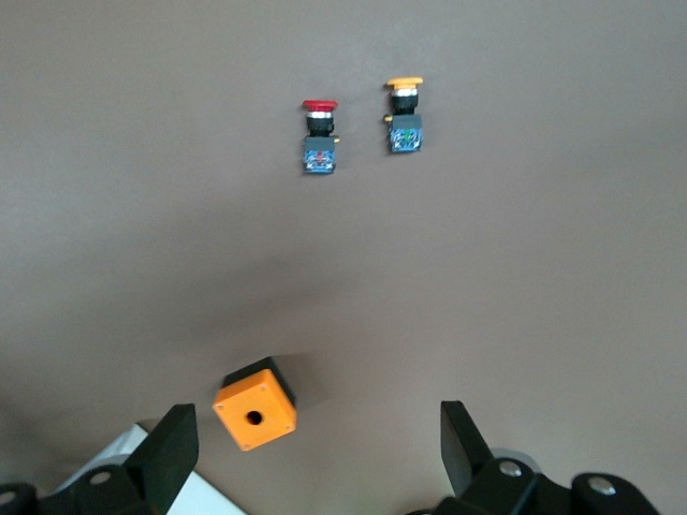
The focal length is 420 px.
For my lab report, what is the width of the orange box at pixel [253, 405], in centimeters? 9.2
